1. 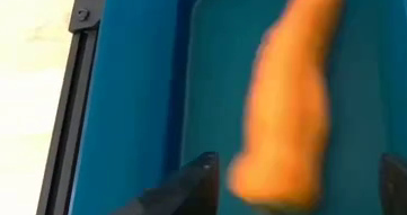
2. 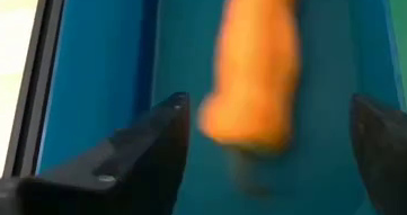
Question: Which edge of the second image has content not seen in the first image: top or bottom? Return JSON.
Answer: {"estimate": "bottom"}

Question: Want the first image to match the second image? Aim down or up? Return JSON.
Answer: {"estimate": "down"}

